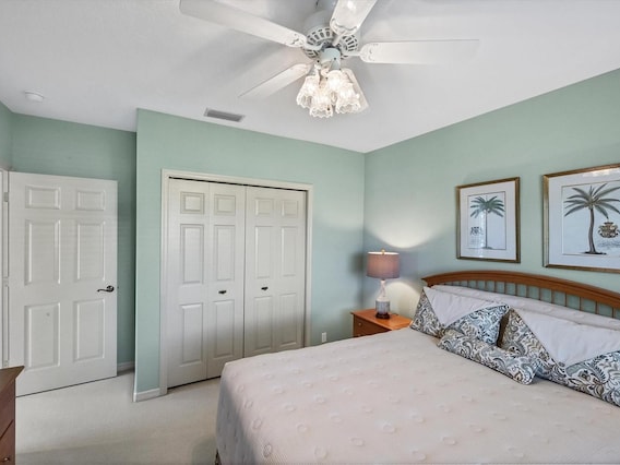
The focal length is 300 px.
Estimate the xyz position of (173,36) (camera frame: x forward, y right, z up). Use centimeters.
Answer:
(159, -74, 105)

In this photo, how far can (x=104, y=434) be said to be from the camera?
6.87ft

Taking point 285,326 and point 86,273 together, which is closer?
point 86,273

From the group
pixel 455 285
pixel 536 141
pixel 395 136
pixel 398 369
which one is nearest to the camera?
pixel 398 369

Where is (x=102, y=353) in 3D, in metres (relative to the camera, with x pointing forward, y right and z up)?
(2.87, -2.03, -1.17)

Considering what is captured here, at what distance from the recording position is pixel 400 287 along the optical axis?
3305 millimetres

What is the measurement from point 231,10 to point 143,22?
0.73 metres

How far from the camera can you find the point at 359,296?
12.6 ft

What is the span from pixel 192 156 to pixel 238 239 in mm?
922

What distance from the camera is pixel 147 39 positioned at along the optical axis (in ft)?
5.28

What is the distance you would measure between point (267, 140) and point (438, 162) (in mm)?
1737

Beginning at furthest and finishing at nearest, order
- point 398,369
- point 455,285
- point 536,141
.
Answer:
1. point 455,285
2. point 536,141
3. point 398,369

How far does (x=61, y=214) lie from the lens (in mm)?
2700

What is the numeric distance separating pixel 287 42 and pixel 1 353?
10.9 feet

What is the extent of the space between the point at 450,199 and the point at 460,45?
5.83 feet

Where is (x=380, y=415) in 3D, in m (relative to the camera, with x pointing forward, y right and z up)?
(1.32, 0.31, -0.80)

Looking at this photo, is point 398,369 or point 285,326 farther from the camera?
point 285,326

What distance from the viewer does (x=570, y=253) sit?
2.05m

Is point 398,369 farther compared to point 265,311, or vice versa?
point 265,311

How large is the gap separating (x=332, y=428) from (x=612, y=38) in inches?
94.0

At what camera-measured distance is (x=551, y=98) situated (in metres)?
2.16

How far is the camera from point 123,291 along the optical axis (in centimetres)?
309

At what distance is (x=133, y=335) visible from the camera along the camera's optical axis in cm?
315
